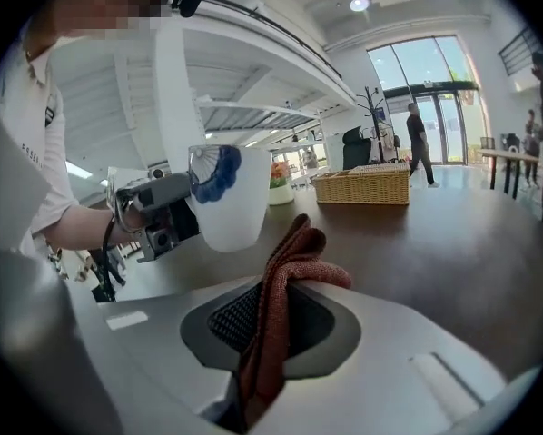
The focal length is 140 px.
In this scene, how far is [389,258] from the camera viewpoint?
0.17m

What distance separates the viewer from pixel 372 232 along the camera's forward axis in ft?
0.79

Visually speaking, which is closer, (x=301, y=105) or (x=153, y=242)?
(x=153, y=242)

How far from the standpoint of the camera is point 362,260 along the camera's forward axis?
0.19 meters

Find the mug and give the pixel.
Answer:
[227, 195]

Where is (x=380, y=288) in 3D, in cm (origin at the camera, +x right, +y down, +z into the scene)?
(13.9, 9.3, 13.6)

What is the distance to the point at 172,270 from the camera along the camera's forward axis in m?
0.32

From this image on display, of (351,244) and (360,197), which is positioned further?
(360,197)

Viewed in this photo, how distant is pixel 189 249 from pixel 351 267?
46.8 centimetres

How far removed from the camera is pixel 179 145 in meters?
0.67

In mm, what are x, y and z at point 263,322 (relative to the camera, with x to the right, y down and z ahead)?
(-6, 80, 90)

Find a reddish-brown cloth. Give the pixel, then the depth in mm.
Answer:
(280,304), 90 mm

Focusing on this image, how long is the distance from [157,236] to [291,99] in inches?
166.65

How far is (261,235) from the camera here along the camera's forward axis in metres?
0.38

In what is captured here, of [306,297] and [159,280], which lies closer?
[306,297]

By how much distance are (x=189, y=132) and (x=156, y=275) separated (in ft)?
2.65

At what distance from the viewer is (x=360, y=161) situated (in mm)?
1134

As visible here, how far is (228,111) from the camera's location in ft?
3.42

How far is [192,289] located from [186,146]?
0.81 m
